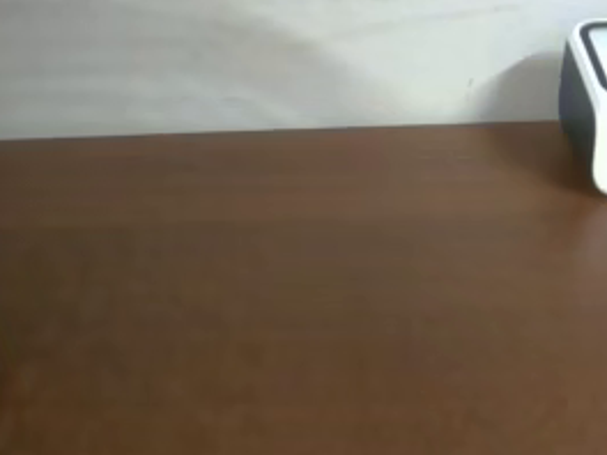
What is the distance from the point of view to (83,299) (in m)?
0.428

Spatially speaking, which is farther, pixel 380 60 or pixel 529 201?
pixel 380 60

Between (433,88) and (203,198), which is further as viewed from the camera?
(433,88)

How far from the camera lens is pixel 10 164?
588mm

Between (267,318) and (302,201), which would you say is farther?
(302,201)

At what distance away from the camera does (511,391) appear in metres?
0.354

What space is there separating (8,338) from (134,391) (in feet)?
0.291

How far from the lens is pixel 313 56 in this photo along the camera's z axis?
607mm

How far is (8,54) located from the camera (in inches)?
23.93

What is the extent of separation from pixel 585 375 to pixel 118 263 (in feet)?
0.891

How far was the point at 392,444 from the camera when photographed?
0.328m

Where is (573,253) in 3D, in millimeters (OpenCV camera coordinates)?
(161, 16, 452)

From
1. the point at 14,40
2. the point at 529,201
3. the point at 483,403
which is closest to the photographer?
the point at 483,403

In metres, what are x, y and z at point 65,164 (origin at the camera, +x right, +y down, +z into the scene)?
(-0.189, -0.050, 0.584)

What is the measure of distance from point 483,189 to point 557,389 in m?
0.199

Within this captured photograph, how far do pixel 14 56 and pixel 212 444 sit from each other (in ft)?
1.370

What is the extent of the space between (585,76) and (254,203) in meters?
0.243

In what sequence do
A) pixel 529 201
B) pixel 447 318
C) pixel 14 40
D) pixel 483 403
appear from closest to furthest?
pixel 483 403 → pixel 447 318 → pixel 529 201 → pixel 14 40

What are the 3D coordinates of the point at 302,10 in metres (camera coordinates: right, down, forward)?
(-0.001, -0.172, 0.589)

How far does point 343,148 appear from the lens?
0.591 metres

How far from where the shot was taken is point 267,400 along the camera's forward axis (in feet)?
1.159

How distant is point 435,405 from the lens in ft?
1.140

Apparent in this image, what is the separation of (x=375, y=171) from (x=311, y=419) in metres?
0.255
